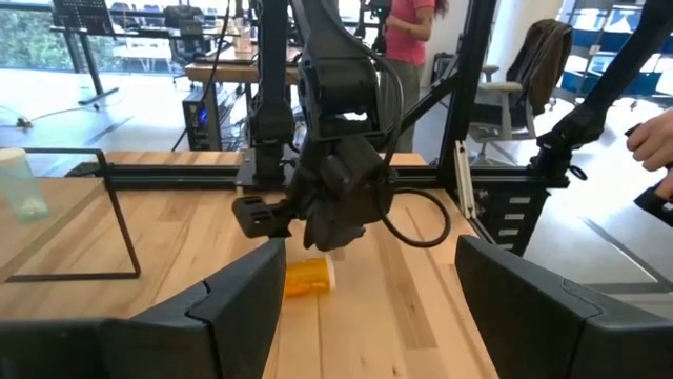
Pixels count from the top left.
gripper advance to level with the white cap located at <13, 156> (inches):
7
hand lateral shift for the white cap located at <13, 156> (inches; positive means right):
-11
